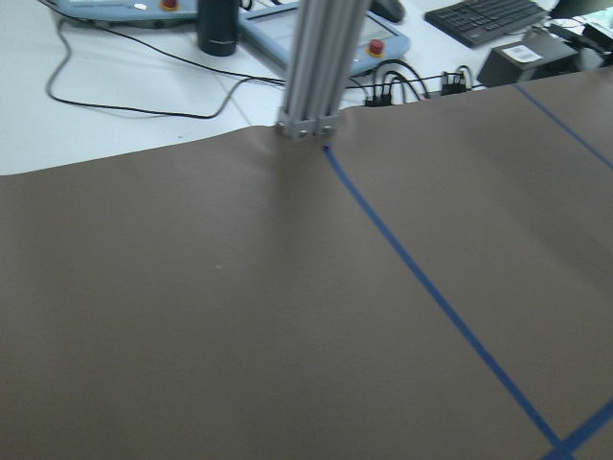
The distance between the lens and the spot at pixel x=262, y=324 is 14 inches.
The spot at pixel x=262, y=324 and the aluminium post near x=314, y=67 sit about 10 inches from each other.
Seen from the camera, the aluminium post near x=314, y=67 lies at a depth of 18 inches.
The depth of the spot at pixel x=577, y=221 exceeds that of the spot at pixel x=456, y=287 by 4 inches.
Out of the spot at pixel x=586, y=278 and the spot at pixel x=377, y=32, closest to the camera is the spot at pixel x=586, y=278.
The distance between the lens and the spot at pixel x=415, y=218 is 18 inches.
From where the picture was taken, the spot at pixel x=255, y=261 is about 15 inches away.
Measured point to point, the spot at pixel x=415, y=218 and the spot at pixel x=377, y=32 are 22 inches apart.
